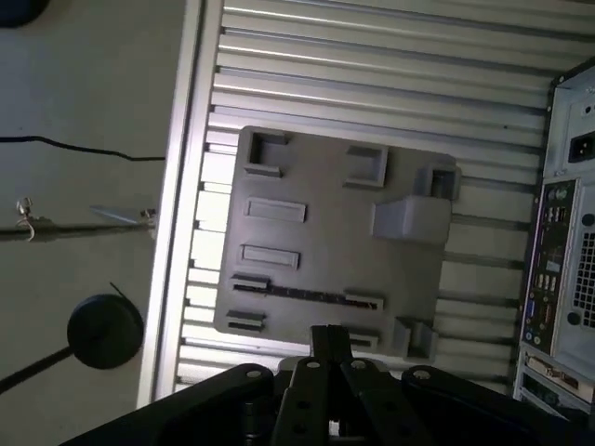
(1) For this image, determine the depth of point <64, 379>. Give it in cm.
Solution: 117.9 centimetres.
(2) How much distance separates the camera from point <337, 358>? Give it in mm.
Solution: 125 millimetres.
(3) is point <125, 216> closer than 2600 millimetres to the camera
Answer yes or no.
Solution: Yes.
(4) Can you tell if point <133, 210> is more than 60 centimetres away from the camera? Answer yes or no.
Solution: Yes.
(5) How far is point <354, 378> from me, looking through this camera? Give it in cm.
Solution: 10.5 centimetres.
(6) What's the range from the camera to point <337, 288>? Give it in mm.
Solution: 362 millimetres.
